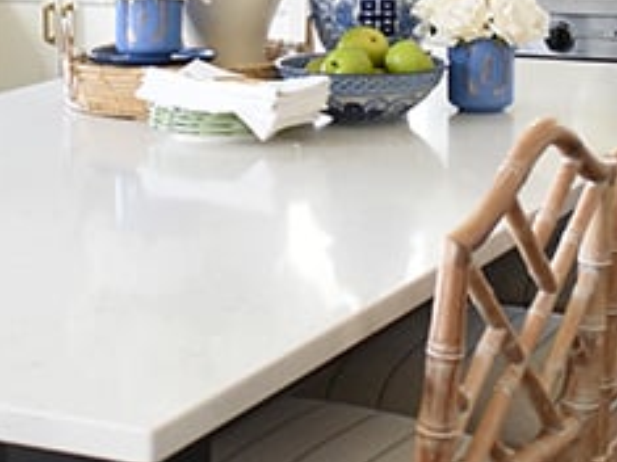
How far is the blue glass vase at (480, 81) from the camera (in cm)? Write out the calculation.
Opposite edges: (480, 38), (480, 116)
Physical size ≈ 12.2 cm
Size in pixels = 116 − 38 = 78 px
Focal length ≈ 2120 px
Depth = focal length × physical size / size in pixels = 2120 × 12.2 / 78 = 331.6 cm
